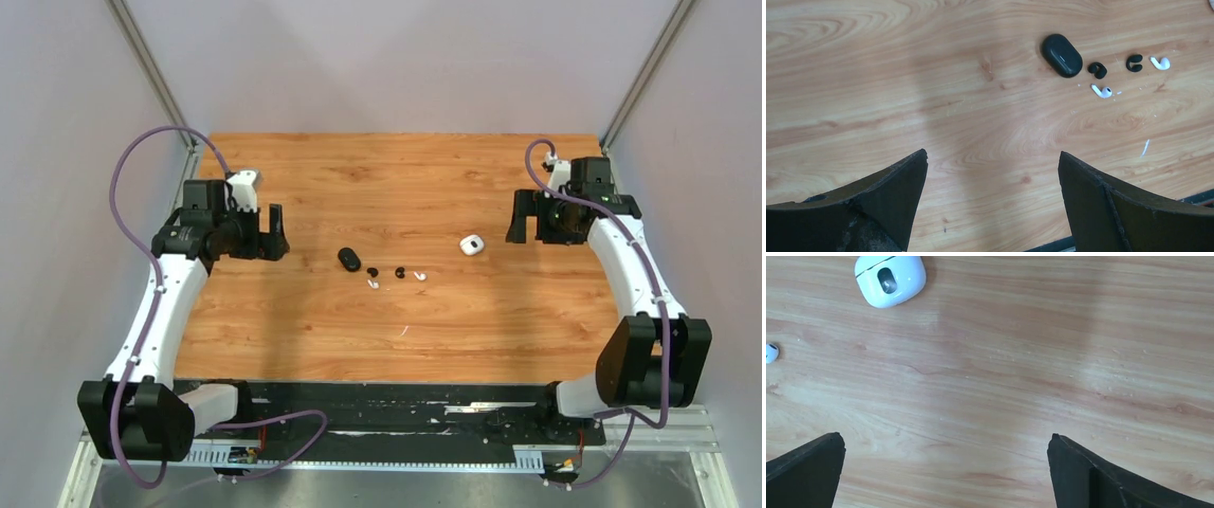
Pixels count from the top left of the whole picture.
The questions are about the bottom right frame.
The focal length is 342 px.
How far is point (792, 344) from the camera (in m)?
0.316
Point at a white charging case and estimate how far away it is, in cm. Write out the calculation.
Pixel: (890, 273)
Endpoints: (860, 288), (920, 258)
Size in pixels = √((920 − 860)² + (288 − 258)²) = 67 px
Physical size ≈ 5.2 cm
Distance = focal length × physical size / size in pixels = 342 × 5.2 / 67 = 26.5 cm
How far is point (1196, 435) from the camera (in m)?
0.259
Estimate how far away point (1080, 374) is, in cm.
26.6
